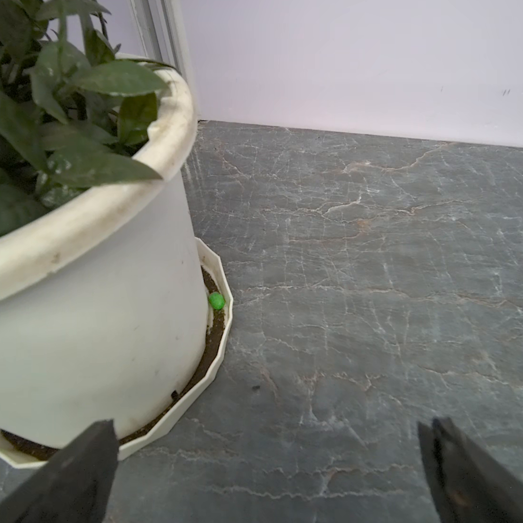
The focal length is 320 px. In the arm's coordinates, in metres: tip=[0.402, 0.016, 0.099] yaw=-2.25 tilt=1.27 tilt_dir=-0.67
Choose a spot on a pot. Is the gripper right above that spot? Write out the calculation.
Pot: at (55, 336)
Going straight down, the gripper lands at: (271, 505)
Offset right in the image ~ -0.067 m
Offset up in the image ~ 0.026 m
Image right, in the arm's axes = (cos(yaw), sin(yaw)) = (cos(-2.25), sin(-2.25)) = (-0.628, -0.778)
Image up, in the arm's axes = (-sin(yaw), cos(yaw)) = (0.778, -0.628)
Move = offset right * image right + offset up * image up = -0.067 * (-0.628, -0.778) + 0.026 * (0.778, -0.628) = (0.062, 0.036) m
New position = tip + move = (0.402, 0.016) + (0.062, 0.036) = (0.464, 0.052) m
Length of the move = sqrt(0.062**2 + 0.036**2) = 0.072 m
Lined up (within 0.02 m)? 0.072 >= 0.02, so no
